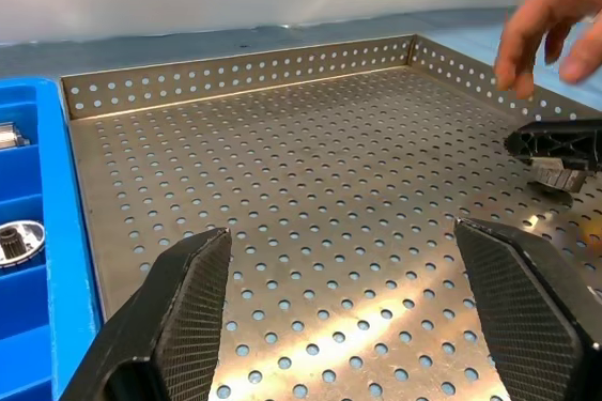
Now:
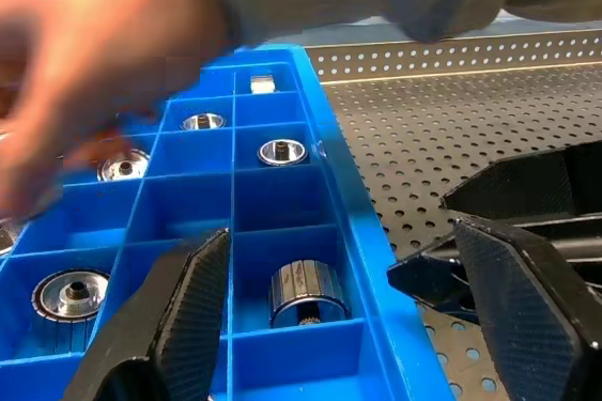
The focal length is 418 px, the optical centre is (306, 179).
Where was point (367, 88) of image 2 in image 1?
[157, 117]
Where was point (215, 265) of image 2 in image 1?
on the gripper
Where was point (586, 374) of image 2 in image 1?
on the gripper
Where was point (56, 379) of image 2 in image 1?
out of view
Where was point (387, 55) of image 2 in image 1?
[176, 76]
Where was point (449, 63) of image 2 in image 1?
[249, 80]
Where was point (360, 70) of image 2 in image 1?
[146, 96]
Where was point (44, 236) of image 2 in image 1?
out of view
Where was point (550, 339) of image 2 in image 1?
on the gripper
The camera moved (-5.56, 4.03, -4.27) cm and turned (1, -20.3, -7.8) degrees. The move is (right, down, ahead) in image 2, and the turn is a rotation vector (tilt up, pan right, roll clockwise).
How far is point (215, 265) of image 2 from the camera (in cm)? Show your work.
In image 1: it moves with the camera, so can't triangulate
Estimated depth: about 9.4 cm
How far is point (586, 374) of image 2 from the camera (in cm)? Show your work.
In image 1: it moves with the camera, so can't triangulate
Estimated depth: about 6.0 cm
